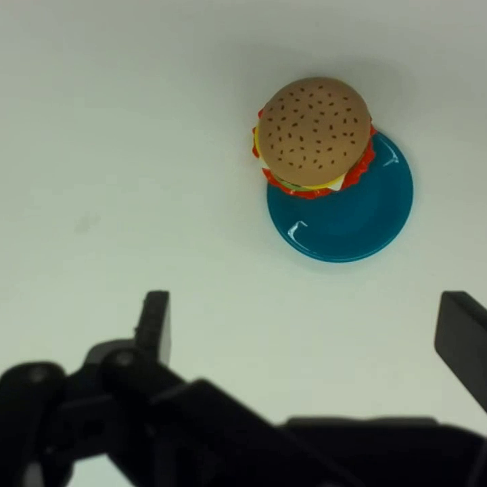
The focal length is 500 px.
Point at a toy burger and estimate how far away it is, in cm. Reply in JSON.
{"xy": [315, 132], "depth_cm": 29.0}
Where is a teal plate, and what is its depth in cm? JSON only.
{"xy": [352, 223], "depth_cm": 35.4}
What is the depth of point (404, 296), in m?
0.35
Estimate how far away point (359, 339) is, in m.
0.36
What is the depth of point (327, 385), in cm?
36.9
